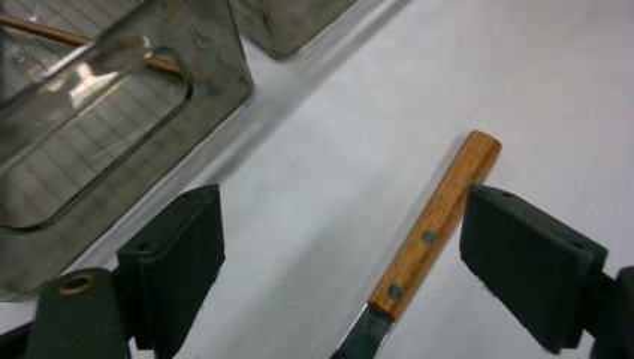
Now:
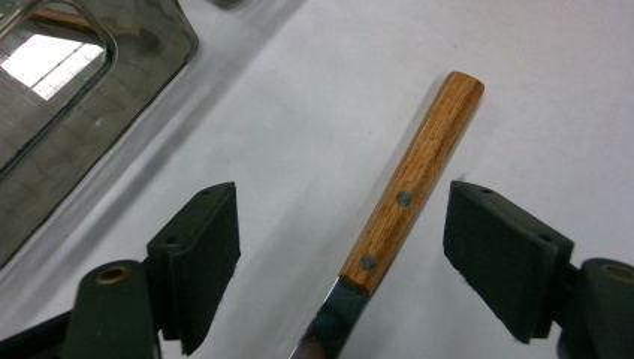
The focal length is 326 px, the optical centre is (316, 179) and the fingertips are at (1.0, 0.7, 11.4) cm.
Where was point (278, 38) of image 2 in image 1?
[322, 89]
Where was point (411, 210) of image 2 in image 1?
[435, 248]
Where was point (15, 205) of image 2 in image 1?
[85, 217]
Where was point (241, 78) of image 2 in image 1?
[288, 120]
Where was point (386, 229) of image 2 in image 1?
[412, 263]
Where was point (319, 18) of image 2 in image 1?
[358, 75]
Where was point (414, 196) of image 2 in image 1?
[438, 237]
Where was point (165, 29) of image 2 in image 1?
[228, 75]
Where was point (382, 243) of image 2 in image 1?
[408, 275]
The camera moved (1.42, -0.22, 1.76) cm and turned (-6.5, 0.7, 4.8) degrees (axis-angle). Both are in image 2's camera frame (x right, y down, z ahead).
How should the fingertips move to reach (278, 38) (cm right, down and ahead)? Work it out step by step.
In image 1: (322, 89)
Lens distortion: small
With the camera's turn undone = (322, 89) rotated by (6.5, -0.7, -4.8) degrees = (309, 48)
Parallax in x = 309 - 278 = 31 px
Pixels from centre = 309 - 316 = -7 px
Depth = (focal length * move right - pixels from centre * move ahead) / parallax = (326 * 1.42 - (-7) * 1.76) / 31 = (462.92 - (-12.32)) / 31 = 475.24 / 31 = 15.3 cm
Right of the camera = (x - centre x) * depth / focal length = (278 - 316) * 15.3 / 326 = -1.8 cm
Down from the camera = (y - centre y) * depth / focal length = (38 - 179) * 15.3 / 326 = -6.6 cm
From the fingertips = (right, down, depth) - fingertips = (-1.8, -6.6, 15.3) - (1.0, 0.7, 11.4) = (-2.8, -7.3, 3.9) cm
Is that point where the fingertips would close? no
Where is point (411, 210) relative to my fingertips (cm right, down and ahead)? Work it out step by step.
In image 1: (435, 248)
Lens distortion: small
With the camera's turn undone = (435, 248) rotated by (6.5, -0.7, -4.8) degrees = (432, 200)
Parallax in x = 432 - 411 = 21 px
Pixels from centre = 432 - 316 = 116 px
Depth = (focal length * move right - pixels from centre * move ahead) / parallax = (326 * 1.42 - 116 * 1.76) / 21 = (462.92 - 204.16) / 21 = 258.76 / 21 = 12.3 cm
Right of the camera = (x - centre x) * depth / focal length = (411 - 316) * 12.3 / 326 = 3.6 cm
Down from the camera = (y - centre y) * depth / focal length = (210 - 179) * 12.3 / 326 = 1.2 cm
From the fingertips = (right, down, depth) - fingertips = (3.6, 1.2, 12.3) - (1.0, 0.7, 11.4) = (2.6, 0.5, 0.9) cm
Is that point where the fingertips would close? maybe
